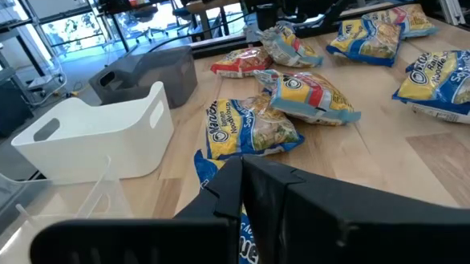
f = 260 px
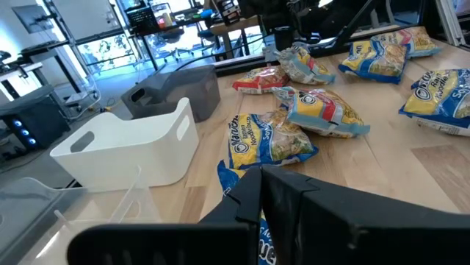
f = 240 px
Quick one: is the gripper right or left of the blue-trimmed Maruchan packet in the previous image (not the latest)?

left

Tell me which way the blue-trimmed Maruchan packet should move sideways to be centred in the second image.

left

